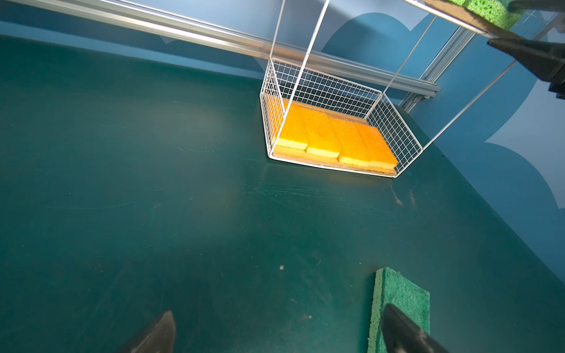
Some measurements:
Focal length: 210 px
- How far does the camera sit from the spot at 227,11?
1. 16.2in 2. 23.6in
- 1
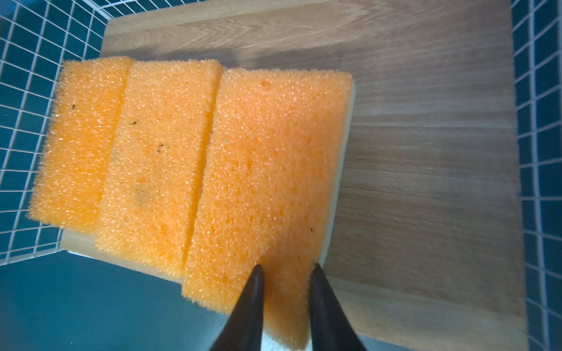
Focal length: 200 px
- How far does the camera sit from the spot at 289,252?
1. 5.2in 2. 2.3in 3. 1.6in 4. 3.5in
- 4
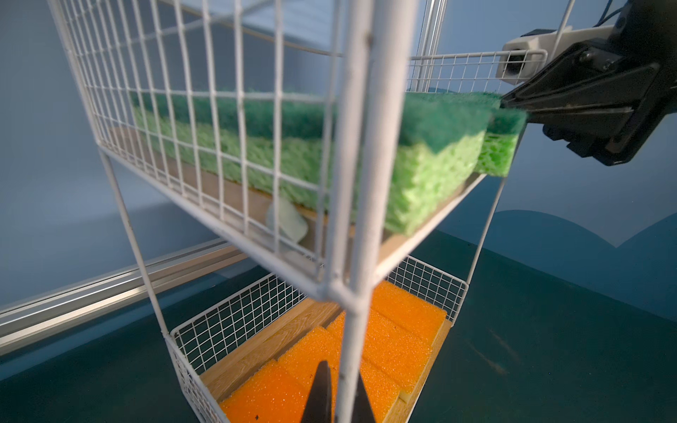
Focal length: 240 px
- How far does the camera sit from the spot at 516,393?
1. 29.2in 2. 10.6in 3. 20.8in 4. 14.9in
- 2
